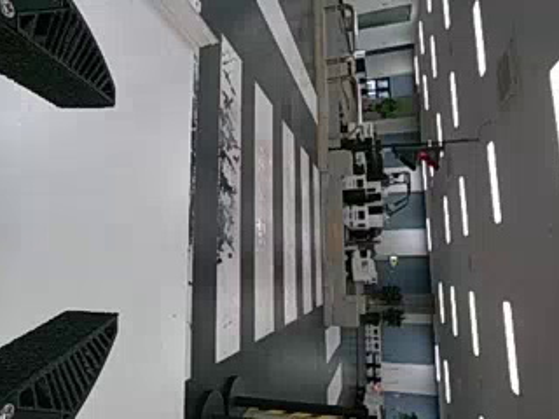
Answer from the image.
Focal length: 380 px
1. Which has the lower depth value, pixel (119,304) or pixel (222,60)?
A) pixel (119,304)
B) pixel (222,60)
A) pixel (119,304)
2. Please tell me the depth of pixel (476,180) as seen from the camera.
A) 2.25 metres
B) 1.27 metres
C) 3.99 metres
D) 7.06 metres
D) 7.06 metres
3. I'd like to know the distance between pixel (222,60) and pixel (273,20).
A) 0.34 metres
B) 1.72 metres
C) 1.00 metres
D) 0.59 metres
B) 1.72 metres
4. Is pixel (42,229) nearer to the point the photo was taken from than pixel (173,269)?
A) No
B) Yes
B) Yes
5. In terms of depth, which comes first from the camera: pixel (213,220) or pixel (273,20)?
A) pixel (273,20)
B) pixel (213,220)
B) pixel (213,220)
6. How far is pixel (42,229) located from pixel (476,180)?
A) 4.42 metres
B) 7.73 metres
B) 7.73 metres
7. dist pixel (213,220) to pixel (173,269)?
A) 1.34 metres
B) 0.67 metres
C) 0.95 metres
D) 1.90 metres
D) 1.90 metres
